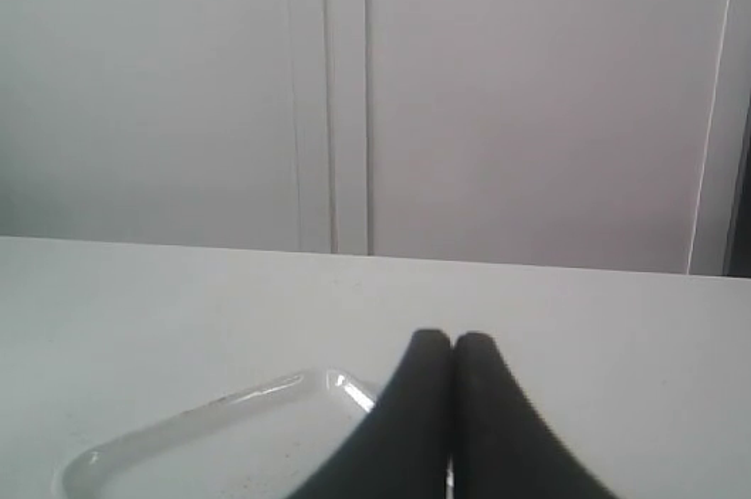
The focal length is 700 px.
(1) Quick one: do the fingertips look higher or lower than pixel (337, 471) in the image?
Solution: higher
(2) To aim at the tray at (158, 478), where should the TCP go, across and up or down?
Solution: left 0.176 m, down 0.238 m
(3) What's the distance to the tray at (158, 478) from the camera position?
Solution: 0.429 m
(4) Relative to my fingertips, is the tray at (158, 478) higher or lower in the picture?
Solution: lower
